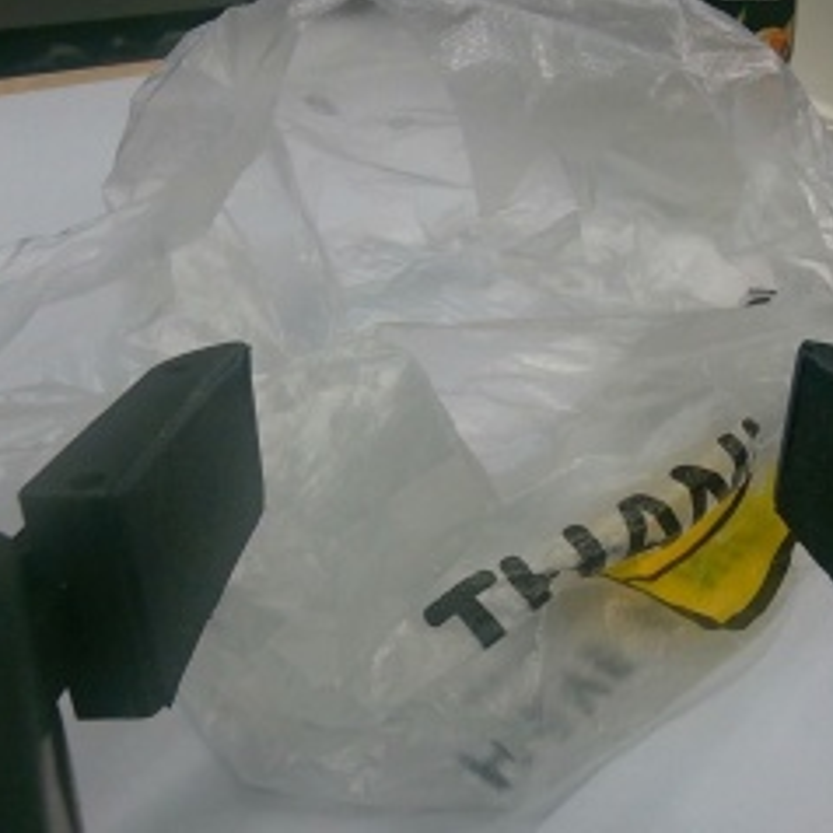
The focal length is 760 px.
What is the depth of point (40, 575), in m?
0.070
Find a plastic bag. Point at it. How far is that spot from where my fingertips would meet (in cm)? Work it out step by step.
Where the fingertips would meet: pixel (506, 380), depth ≈ 10.8 cm
Plastic bag: pixel (582, 260), depth ≈ 33.6 cm
Ahead = object depth - fingertip depth = 33.6 - 10.8 = 22.8 cm
Right of the fingertips ≈ 4.4 cm
Down from the fingertips ≈ -6.3 cm
Distance = √(ahead² + right² + down²) = √(22.8² + 4.4² + (-6.3)²) = 24.1 cm
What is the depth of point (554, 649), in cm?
21.8
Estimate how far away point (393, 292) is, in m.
0.330
